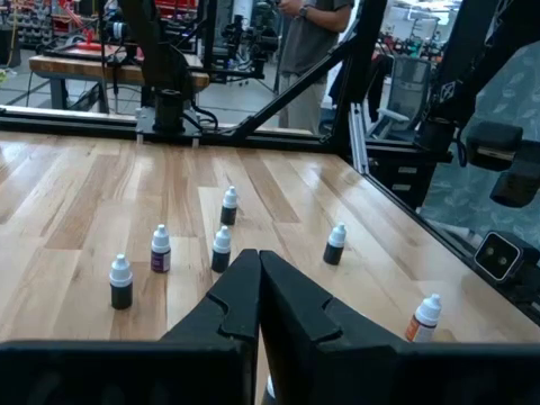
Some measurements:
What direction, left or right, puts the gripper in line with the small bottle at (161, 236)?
Left
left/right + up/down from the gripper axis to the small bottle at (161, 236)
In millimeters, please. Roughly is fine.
Left by 77 millimetres, then down by 92 millimetres
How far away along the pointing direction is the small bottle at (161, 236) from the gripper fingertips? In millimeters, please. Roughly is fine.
223 millimetres
